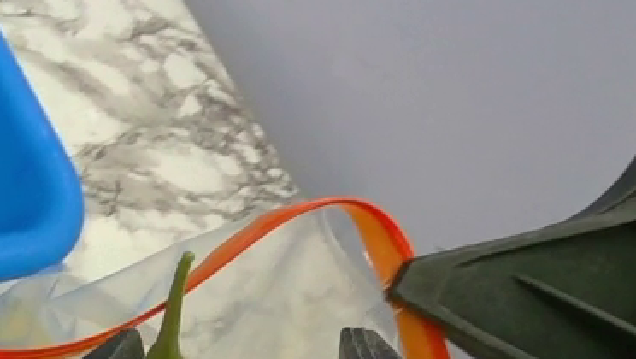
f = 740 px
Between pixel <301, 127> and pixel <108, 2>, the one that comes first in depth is pixel <108, 2>.
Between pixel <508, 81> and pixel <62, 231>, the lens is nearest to pixel <62, 231>.
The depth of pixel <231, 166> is 660 mm.
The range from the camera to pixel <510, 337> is 213 mm.
